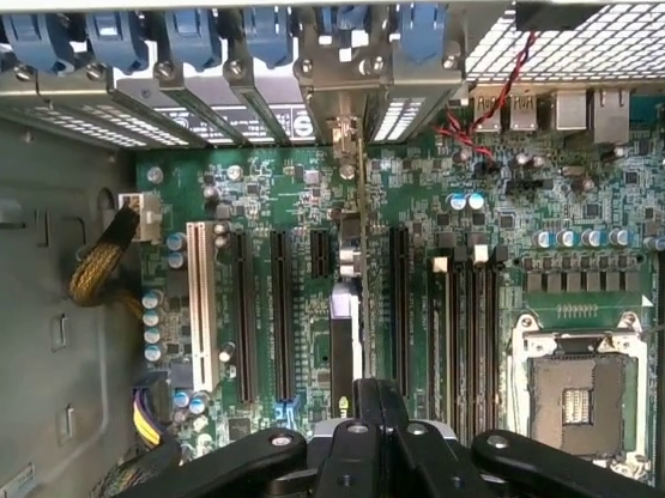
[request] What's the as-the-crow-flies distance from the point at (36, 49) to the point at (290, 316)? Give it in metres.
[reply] Close to 0.163 m.
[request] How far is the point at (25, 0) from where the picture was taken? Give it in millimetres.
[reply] It's roughly 93 mm from the lens.
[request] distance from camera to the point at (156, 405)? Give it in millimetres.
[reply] Its depth is about 235 mm.
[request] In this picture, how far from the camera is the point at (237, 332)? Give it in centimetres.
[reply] Estimated at 24.8 cm.
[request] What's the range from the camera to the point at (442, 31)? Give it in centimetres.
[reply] Maybe 12.0 cm.
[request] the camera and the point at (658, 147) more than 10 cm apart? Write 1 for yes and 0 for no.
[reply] 1
